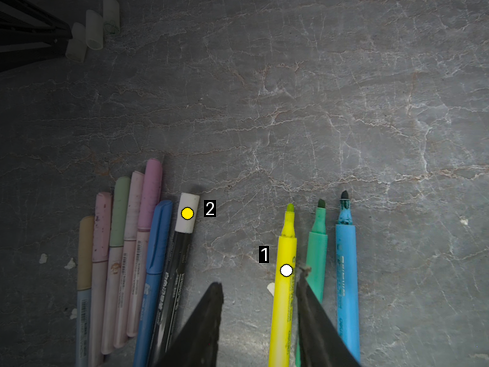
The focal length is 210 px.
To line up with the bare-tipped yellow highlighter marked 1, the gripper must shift right.
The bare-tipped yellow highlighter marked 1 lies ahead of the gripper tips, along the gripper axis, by 5 centimetres.
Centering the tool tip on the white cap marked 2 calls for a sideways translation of 6 centimetres left.
